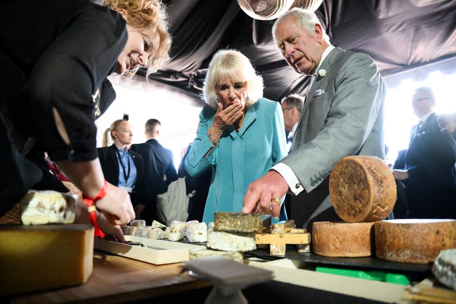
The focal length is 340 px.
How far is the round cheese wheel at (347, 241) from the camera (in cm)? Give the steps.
Endpoints: (311, 239), (372, 240)
Actual span ≈ 20.1 cm
Span in pixels = √((372 − 311)² + (240 − 239)²) = 61 px
Distance from the camera = focal length × actual span ÷ span in pixels = 340 × 20.1 ÷ 61 = 112.0 cm
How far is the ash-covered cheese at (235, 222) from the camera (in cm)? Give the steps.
Endpoints: (213, 221), (262, 223)
Actual span ≈ 17.1 cm
Span in pixels = √((262 − 213)² + (223 − 221)²) = 49 px
Distance from the camera = focal length × actual span ÷ span in pixels = 340 × 17.1 ÷ 49 = 118.7 cm
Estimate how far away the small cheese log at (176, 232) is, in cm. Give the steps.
Endpoints: (176, 220), (176, 241)
Actual span ≈ 10.5 cm
Span in pixels = 241 − 220 = 21 px
Distance from the camera = focal length × actual span ÷ span in pixels = 340 × 10.5 ÷ 21 = 170.0 cm
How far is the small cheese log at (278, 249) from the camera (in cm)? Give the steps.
Endpoints: (269, 250), (286, 250)
Actual span ≈ 5.7 cm
Span in pixels = 286 − 269 = 17 px
Distance from the camera = focal length × actual span ÷ span in pixels = 340 × 5.7 ÷ 17 = 114.0 cm
